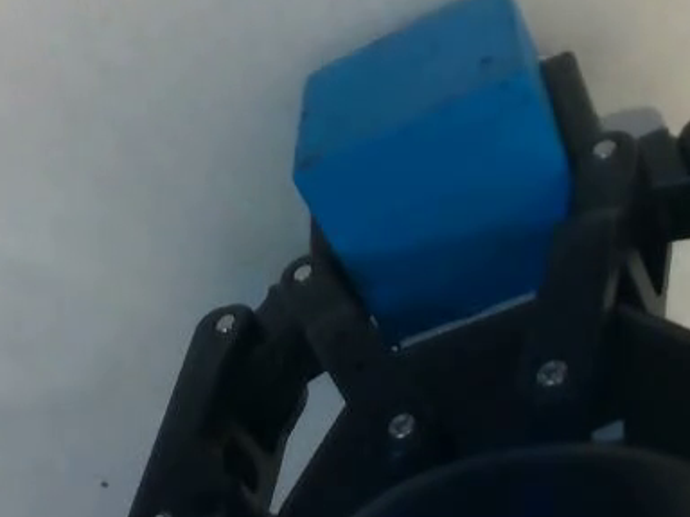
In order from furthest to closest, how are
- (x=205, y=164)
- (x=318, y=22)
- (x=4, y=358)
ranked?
1. (x=4, y=358)
2. (x=205, y=164)
3. (x=318, y=22)

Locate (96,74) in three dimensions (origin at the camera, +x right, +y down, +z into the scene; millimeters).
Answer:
(-65, -48, 288)

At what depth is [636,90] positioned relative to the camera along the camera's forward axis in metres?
0.275

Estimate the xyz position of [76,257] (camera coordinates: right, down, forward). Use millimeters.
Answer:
(-79, 0, 321)

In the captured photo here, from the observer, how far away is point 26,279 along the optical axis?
328mm

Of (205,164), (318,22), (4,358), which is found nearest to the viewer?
(318,22)

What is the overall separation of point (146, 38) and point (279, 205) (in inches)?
2.25

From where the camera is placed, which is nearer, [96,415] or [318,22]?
[318,22]

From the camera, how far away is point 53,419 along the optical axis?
0.358 meters

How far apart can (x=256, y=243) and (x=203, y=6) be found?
0.070 metres

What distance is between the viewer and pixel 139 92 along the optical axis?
290mm

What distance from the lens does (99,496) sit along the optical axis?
376 mm

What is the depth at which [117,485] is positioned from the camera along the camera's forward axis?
372mm

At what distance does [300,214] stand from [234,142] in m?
0.028

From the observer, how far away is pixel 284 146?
29.4 centimetres

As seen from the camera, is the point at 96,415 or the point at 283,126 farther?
the point at 96,415

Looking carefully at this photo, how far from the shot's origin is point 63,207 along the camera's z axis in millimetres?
312

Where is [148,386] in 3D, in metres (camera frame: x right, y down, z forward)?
(-0.063, 0.041, 0.346)

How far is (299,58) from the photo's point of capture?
28.0cm

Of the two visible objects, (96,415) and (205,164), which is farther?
(96,415)

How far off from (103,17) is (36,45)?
0.068 feet

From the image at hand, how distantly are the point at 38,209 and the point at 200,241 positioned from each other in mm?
47
